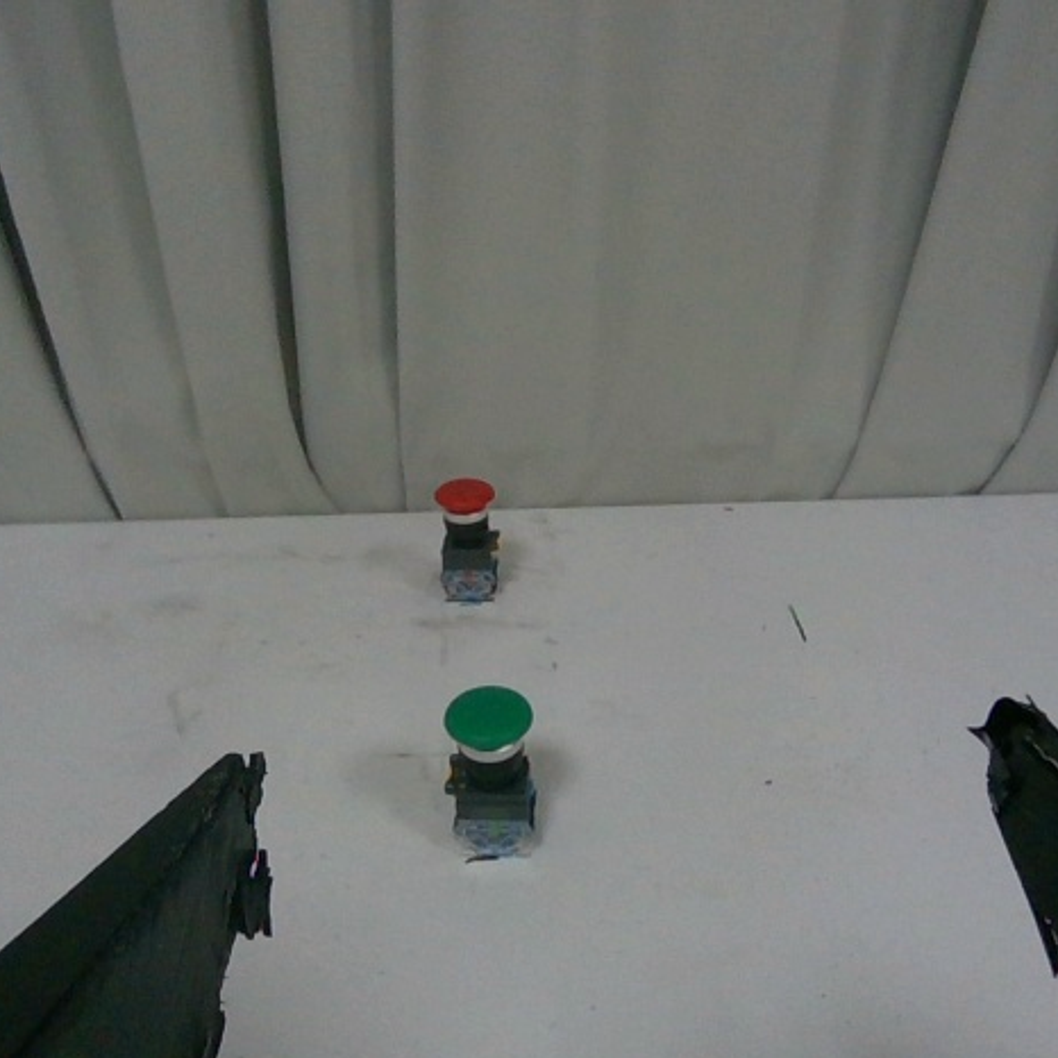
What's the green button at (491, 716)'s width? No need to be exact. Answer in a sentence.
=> The physical width of the green button at (491, 716) comes out to 0.04 meters.
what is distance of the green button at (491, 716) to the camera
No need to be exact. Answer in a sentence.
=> The camera is separated from the green button at (491, 716) by 0.38 meters.
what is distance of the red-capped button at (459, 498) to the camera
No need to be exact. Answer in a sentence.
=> The red-capped button at (459, 498) has a depth from the camera of 0.56 meters.
